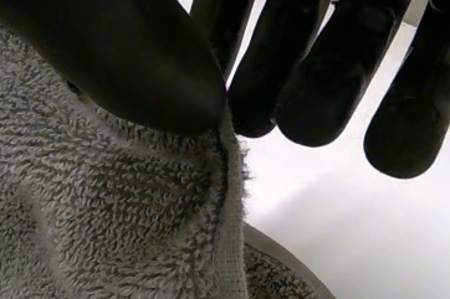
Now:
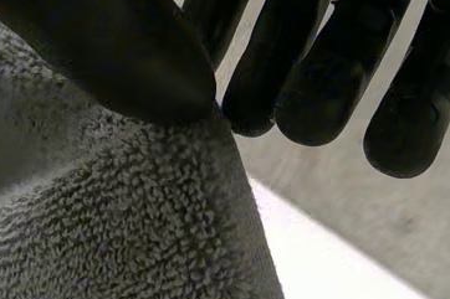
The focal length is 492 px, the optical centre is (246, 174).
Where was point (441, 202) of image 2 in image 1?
out of view
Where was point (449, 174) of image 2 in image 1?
out of view
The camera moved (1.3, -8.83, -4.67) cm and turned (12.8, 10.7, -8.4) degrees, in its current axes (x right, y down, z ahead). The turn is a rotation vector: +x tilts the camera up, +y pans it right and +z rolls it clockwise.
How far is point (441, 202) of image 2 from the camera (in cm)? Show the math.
Match in image 1: out of view, so can't triangulate
Depth by eye ≈ 66.6 cm
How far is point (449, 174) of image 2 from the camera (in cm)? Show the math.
Match in image 1: out of view, so can't triangulate
Depth by eye ≈ 65.7 cm
